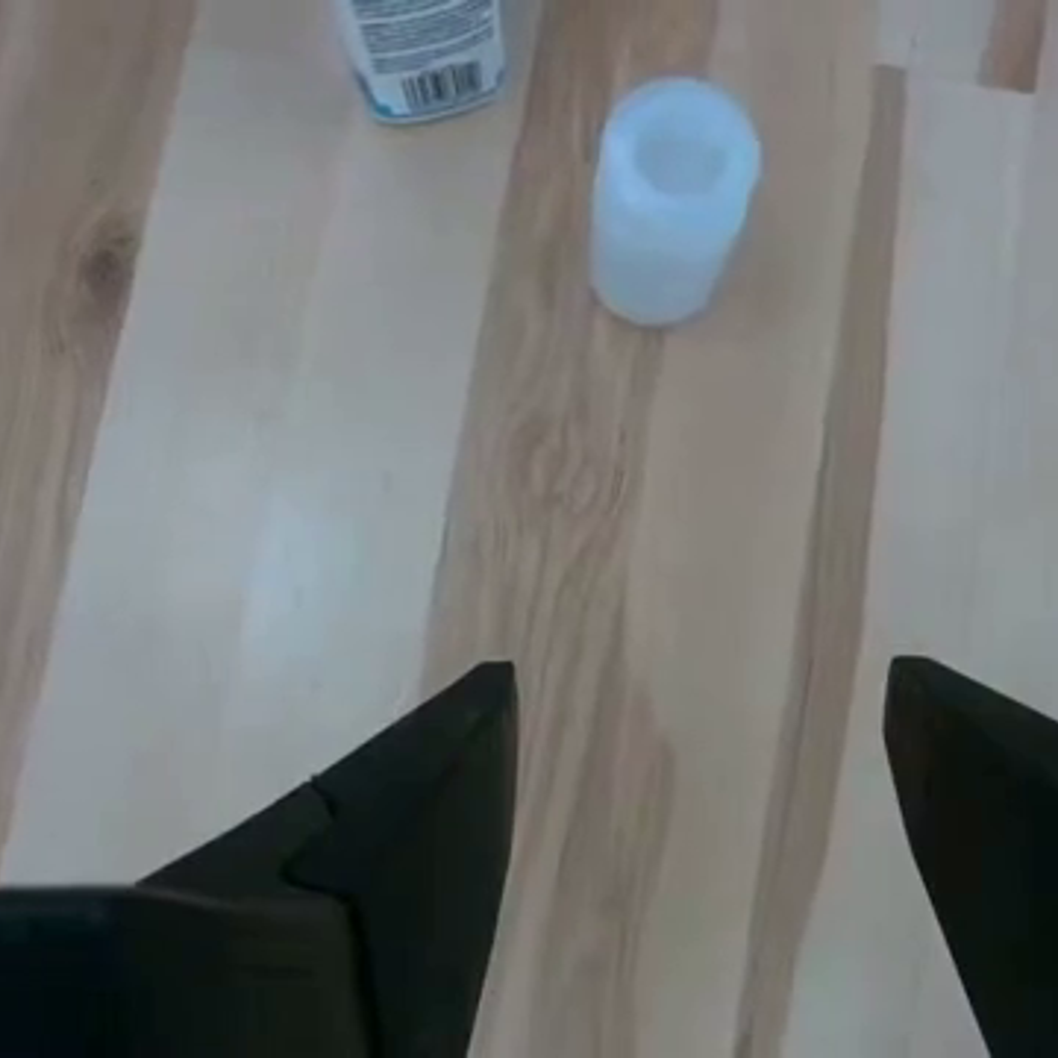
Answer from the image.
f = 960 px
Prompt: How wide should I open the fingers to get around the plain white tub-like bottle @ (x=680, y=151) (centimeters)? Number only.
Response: 3.1

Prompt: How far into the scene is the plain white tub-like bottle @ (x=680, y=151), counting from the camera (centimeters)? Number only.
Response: 18.6

